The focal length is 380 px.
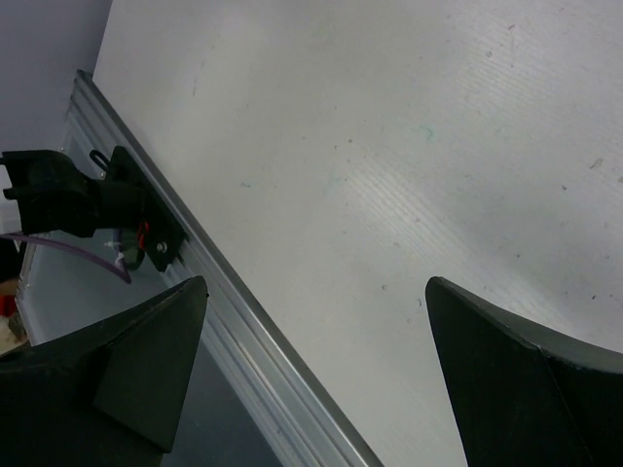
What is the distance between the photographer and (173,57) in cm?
46.6

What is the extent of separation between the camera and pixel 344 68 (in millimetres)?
317

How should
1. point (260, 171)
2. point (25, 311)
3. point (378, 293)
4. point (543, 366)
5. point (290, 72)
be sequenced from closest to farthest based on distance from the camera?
point (543, 366) → point (378, 293) → point (290, 72) → point (260, 171) → point (25, 311)

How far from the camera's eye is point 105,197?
17.75 inches

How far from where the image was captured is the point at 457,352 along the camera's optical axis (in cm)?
11.9

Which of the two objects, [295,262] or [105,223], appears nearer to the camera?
[295,262]

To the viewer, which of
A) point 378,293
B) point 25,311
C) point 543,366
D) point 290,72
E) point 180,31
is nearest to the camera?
point 543,366

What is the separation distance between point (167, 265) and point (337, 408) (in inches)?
10.84

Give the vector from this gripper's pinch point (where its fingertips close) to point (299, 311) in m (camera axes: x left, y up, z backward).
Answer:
(0.017, -0.050, -0.210)

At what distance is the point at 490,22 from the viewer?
247mm

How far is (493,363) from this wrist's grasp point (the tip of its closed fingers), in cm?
7.2

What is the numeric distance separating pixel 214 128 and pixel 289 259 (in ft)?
0.581

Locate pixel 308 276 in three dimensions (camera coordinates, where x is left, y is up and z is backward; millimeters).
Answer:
(10, -34, -351)

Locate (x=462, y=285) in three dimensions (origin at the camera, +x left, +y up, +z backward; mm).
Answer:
(-100, -32, -266)

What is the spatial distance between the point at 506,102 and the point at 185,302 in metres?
0.229

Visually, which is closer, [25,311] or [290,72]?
[290,72]

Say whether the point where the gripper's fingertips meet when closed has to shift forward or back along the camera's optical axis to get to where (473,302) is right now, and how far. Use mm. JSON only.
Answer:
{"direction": "back", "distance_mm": 37}

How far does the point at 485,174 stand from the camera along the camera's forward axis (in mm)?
253

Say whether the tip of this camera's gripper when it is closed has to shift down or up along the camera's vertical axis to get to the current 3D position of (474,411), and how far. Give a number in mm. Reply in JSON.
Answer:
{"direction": "down", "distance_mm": 30}

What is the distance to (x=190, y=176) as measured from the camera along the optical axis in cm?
45.6

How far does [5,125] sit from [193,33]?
401 mm

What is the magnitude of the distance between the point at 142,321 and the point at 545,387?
92 millimetres

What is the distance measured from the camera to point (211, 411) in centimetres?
44.5

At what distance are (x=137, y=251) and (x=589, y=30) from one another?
52.6 cm

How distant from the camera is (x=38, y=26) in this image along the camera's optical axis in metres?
0.553

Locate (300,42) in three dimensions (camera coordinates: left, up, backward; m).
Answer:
(0.017, 0.178, -0.344)

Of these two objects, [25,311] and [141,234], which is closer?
[141,234]
